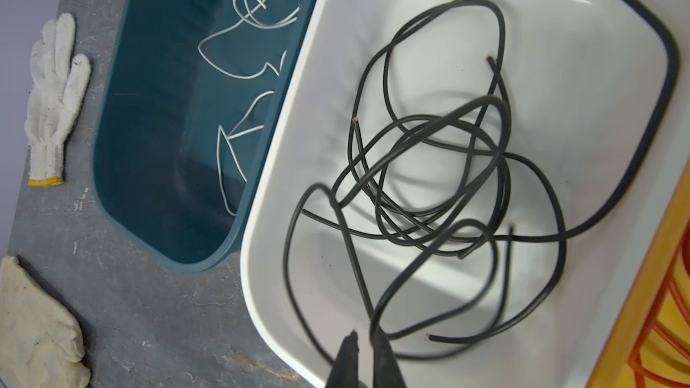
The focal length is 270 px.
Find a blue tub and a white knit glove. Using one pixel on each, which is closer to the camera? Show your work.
Blue tub: pixel (170, 99), depth ~ 24.2 cm
White knit glove: pixel (60, 81), depth ~ 35.0 cm
Comparison: 24.2 < 35.0
Closer: blue tub
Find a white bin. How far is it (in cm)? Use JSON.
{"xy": [583, 71], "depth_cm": 14.8}
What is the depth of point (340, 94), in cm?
17.7
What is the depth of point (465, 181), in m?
0.170
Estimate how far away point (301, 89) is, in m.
0.149
